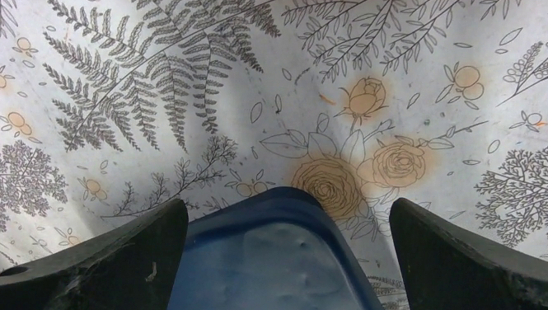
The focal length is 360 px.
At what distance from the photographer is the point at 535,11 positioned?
0.448 feet

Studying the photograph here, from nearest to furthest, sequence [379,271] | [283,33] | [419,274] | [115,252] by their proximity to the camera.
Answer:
[115,252] < [419,274] < [283,33] < [379,271]

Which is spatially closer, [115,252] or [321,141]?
[115,252]

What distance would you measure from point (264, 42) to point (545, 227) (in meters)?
0.171

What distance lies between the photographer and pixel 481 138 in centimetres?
16.4

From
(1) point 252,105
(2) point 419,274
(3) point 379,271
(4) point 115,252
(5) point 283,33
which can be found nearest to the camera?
(4) point 115,252

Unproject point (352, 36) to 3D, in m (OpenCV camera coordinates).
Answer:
(0.035, -0.053, 0.158)

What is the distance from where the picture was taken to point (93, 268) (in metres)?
0.082

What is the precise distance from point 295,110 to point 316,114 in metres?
0.011

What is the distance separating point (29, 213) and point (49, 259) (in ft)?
0.719

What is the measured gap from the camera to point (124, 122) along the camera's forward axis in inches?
8.22

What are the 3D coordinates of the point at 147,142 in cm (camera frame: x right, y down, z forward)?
(-7.3, -0.7, 21.1)

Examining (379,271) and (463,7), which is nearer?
(463,7)

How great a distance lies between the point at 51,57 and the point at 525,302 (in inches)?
9.13

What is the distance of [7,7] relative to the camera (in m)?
0.193

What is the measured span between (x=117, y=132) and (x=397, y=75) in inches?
6.25

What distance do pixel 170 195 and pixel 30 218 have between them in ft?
0.407

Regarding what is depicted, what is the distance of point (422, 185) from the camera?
182 mm

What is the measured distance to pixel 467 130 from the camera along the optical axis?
0.164m

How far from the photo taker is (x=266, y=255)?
0.168 metres

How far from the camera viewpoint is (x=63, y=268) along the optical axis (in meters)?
0.079

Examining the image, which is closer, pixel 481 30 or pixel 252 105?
pixel 481 30

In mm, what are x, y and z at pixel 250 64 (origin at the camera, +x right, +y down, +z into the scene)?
(-11, -44, 175)
